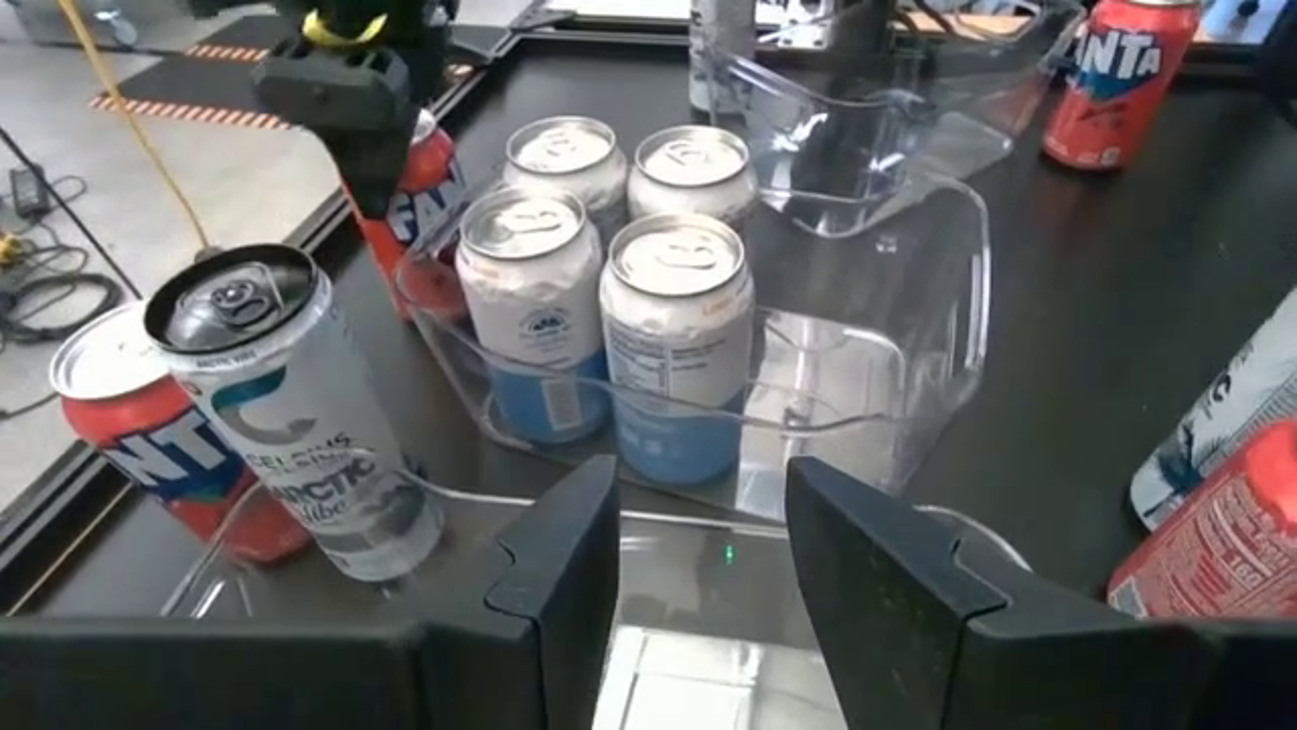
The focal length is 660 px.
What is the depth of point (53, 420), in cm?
152.0
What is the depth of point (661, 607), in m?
0.30
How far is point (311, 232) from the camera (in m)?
0.48
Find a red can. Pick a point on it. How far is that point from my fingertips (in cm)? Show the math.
Where the fingertips would meet: at (714, 486), depth ≈ 11.0 cm
Red can: at (1131, 43), depth ≈ 45.1 cm
Ahead = object depth − fingertip depth = 45.1 − 11.0 = 34.1 cm
Right of the fingertips ≈ 32.2 cm
Down from the fingertips ≈ -24.7 cm
Distance = √(ahead² + right² + down²) = √(34.1² + 32.2² + (-24.7)²) = 53.0 cm
